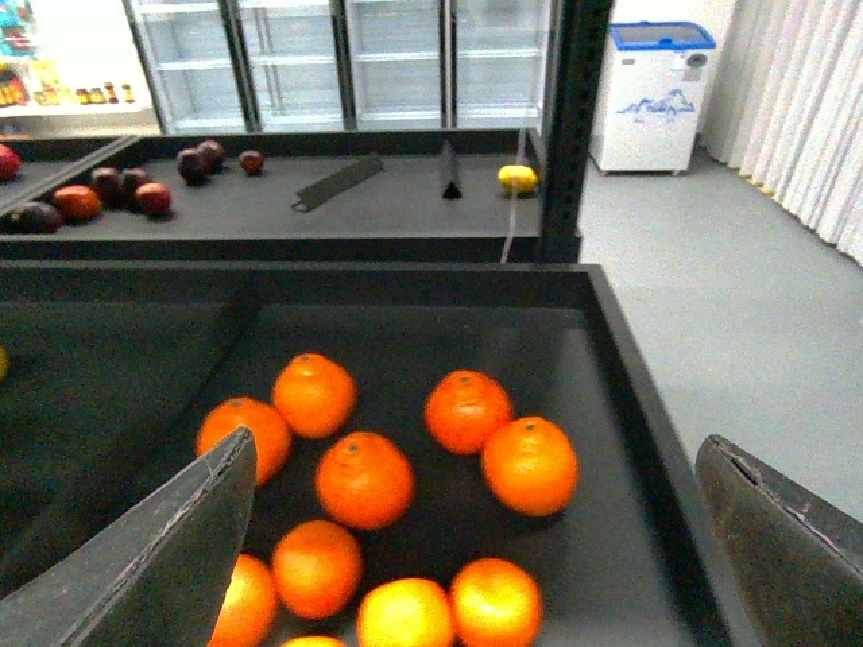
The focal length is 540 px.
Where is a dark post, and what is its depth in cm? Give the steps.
Position in the image: (573, 121)
Endpoints: (551, 128), (590, 133)
Apparent span = √((590 − 551)² + (133 − 128)²) = 39 px
Physical span ≈ 5.3 cm
Distance from the camera = focal length × physical span ÷ apparent span = 540 × 5.3 ÷ 39 = 73.4 cm
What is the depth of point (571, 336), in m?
0.782
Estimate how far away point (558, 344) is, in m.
0.768
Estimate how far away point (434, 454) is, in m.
0.593
